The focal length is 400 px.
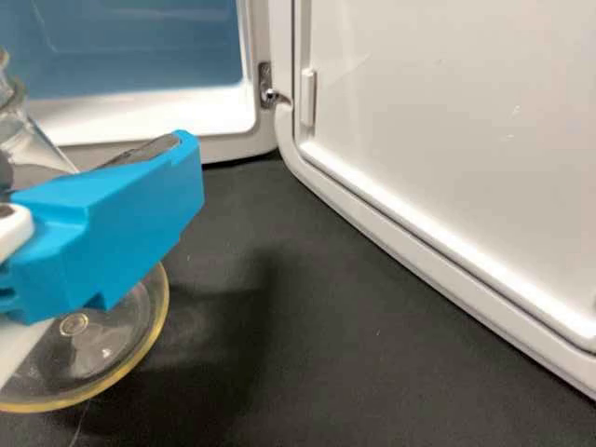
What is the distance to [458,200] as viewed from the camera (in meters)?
0.19

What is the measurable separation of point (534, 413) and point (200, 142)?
0.26 m

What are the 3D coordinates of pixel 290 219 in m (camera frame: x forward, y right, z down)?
(0.274, -0.003, -0.003)

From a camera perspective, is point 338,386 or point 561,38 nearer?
point 561,38

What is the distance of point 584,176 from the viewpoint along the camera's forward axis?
0.469 feet

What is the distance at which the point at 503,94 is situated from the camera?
15.6 centimetres

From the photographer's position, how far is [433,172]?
0.646 feet

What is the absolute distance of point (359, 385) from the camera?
0.603ft

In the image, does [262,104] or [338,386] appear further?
[262,104]

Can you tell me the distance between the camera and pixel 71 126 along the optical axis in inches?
12.52

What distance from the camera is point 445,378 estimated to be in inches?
7.31

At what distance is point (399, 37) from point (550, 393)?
17.2 centimetres

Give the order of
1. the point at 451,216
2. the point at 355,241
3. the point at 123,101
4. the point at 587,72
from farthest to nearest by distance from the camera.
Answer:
the point at 123,101, the point at 355,241, the point at 451,216, the point at 587,72

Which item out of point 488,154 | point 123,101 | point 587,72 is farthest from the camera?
point 123,101

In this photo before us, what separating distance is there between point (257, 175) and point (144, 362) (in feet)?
0.54

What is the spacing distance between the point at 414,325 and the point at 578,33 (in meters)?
0.14

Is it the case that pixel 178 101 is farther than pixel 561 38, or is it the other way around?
pixel 178 101

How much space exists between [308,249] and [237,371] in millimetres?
89

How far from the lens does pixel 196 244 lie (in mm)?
257

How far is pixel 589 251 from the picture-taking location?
151mm

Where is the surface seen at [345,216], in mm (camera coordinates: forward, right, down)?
(266, 33, -5)

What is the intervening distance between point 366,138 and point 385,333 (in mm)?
107

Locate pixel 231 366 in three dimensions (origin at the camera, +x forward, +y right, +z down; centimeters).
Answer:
(19.2, -3.0, 6.7)
